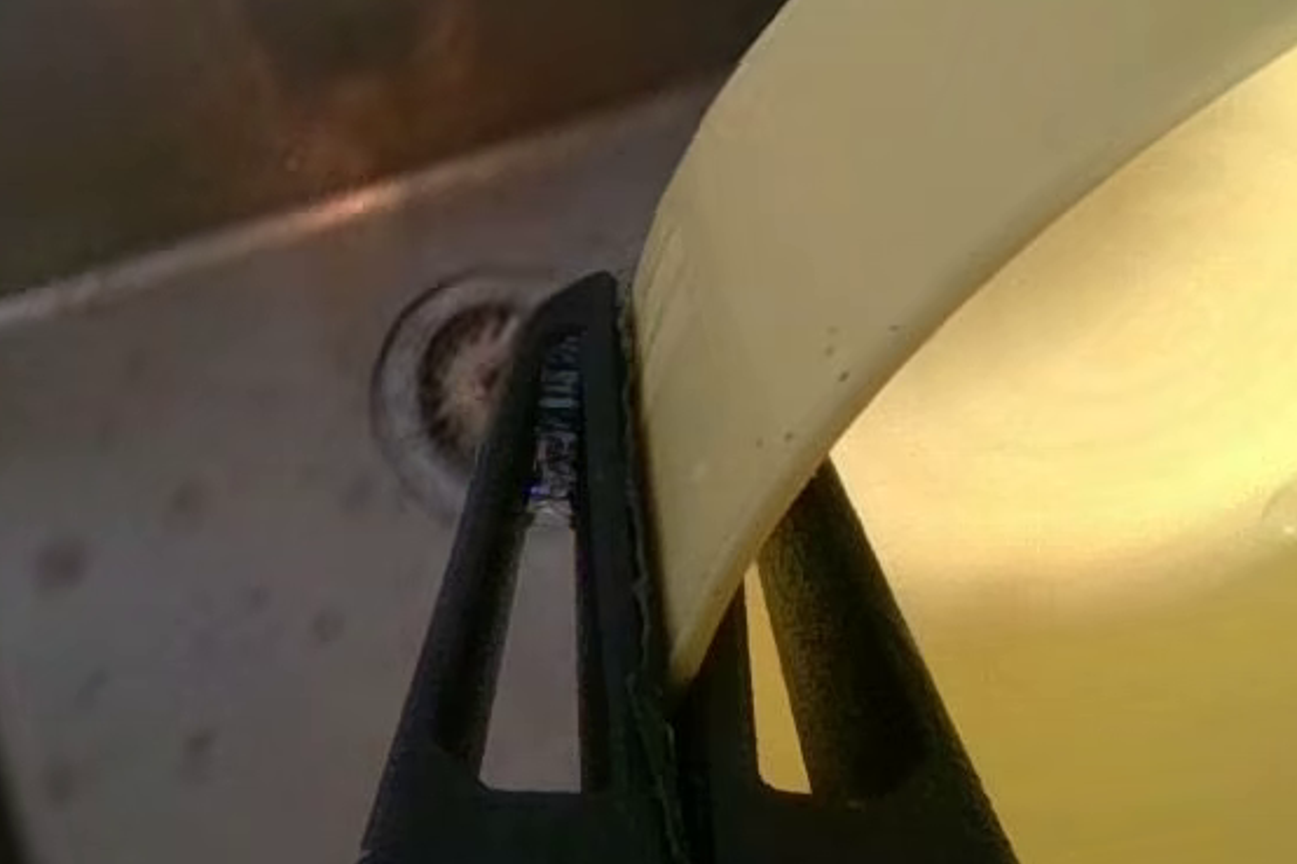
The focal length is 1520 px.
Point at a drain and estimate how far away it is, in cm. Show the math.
Position in the image: (448, 350)
Opposite edges: (401, 478), (482, 274)
Apparent size = √((482 − 401)² + (478 − 274)²) = 219 px
Physical size ≈ 9.4 cm
Distance = focal length × physical size / apparent size = 1520 × 9.4 / 219 = 65.2 cm
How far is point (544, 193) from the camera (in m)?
0.658
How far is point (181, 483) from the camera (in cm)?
61.7
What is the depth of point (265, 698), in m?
0.588
